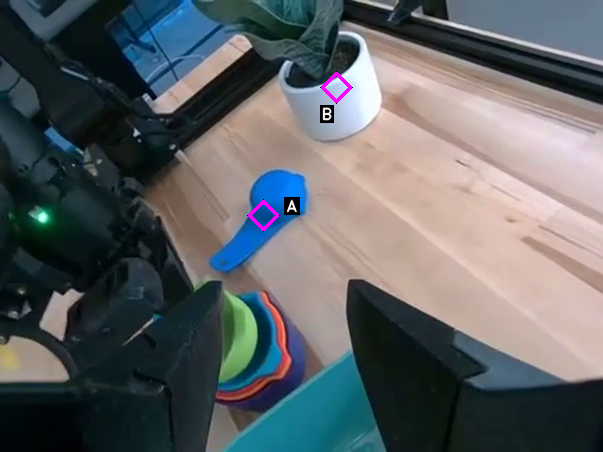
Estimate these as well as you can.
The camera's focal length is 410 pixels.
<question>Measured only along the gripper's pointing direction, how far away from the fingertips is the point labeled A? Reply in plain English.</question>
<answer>0.315 m or so.</answer>
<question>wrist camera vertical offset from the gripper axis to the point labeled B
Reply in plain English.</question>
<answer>Move 0.044 m up.</answer>
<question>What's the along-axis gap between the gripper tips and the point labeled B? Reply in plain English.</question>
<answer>Around 0.342 m forward.</answer>
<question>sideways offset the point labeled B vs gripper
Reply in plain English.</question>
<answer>Approximately 0.075 m right.</answer>
